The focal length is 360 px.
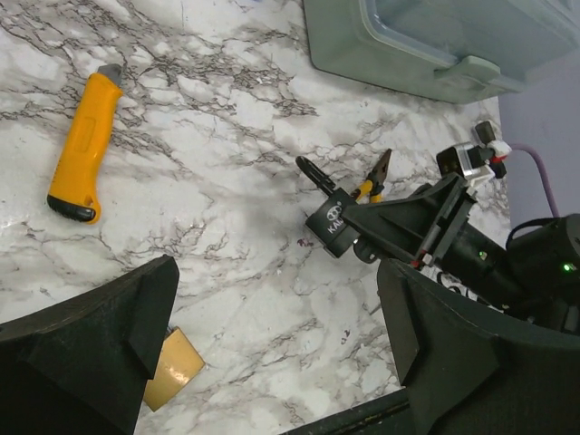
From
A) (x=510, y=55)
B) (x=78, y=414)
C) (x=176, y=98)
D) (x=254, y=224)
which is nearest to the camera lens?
(x=78, y=414)

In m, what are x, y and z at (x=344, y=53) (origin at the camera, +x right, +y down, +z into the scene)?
(0.062, -0.202, 0.423)

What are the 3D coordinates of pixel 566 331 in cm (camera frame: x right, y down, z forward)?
(25.0, 10.0, 32.1)

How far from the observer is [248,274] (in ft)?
1.248

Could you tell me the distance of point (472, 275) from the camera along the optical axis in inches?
13.84

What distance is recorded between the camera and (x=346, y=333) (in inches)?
17.89

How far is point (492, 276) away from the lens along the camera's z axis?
1.134 ft

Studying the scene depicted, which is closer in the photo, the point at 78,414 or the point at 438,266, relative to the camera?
the point at 78,414

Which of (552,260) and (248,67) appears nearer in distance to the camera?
(552,260)

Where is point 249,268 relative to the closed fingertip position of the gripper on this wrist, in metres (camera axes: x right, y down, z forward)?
(-0.040, 0.031, 0.233)

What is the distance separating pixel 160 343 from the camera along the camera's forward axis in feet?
0.439

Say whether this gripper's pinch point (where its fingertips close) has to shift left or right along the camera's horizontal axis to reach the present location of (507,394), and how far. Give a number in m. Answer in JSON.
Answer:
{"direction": "right", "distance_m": 0.046}

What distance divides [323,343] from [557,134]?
2.236 feet

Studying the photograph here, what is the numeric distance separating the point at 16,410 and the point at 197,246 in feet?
0.941

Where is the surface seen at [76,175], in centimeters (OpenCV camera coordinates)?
(-17.0, -3.7, 27.6)

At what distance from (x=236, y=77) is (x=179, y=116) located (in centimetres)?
8.8

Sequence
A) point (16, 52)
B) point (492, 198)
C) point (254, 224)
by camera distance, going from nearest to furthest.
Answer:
point (16, 52) → point (254, 224) → point (492, 198)

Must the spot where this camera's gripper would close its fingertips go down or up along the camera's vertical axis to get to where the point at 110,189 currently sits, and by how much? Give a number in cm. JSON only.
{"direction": "up", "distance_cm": 4.7}

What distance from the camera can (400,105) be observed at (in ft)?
1.896

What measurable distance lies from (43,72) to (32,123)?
0.150 ft

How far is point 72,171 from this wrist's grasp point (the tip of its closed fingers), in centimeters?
21.7

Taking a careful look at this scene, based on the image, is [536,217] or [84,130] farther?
[536,217]

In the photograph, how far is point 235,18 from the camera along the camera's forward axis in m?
0.404

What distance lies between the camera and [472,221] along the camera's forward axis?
2.225 ft

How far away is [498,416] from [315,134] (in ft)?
1.376

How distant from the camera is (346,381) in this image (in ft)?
1.463

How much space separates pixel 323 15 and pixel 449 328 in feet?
1.442
